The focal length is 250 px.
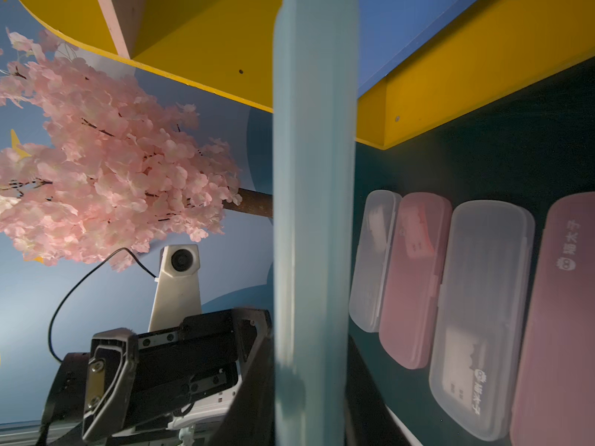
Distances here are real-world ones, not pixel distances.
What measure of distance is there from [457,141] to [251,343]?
1.099 ft

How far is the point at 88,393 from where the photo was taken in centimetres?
18.4

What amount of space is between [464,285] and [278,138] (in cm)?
30.0

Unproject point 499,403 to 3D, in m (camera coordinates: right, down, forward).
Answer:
(0.185, 0.154, 0.237)

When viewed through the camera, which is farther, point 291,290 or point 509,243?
point 509,243

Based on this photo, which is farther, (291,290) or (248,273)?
(248,273)

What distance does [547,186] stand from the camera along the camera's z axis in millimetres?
234

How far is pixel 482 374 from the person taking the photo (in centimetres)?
25.1

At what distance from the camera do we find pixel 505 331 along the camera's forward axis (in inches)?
9.41

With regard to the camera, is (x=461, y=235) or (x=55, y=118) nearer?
(x=461, y=235)

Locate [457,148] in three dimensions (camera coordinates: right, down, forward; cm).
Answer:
(20.9, -9.1, 32.2)

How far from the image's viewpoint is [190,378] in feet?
0.74

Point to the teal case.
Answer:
[312, 231]

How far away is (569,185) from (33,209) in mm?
602

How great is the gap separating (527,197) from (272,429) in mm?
305

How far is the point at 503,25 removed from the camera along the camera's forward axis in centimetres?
27.5

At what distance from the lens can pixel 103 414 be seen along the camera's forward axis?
178 millimetres

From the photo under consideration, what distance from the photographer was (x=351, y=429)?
57 millimetres
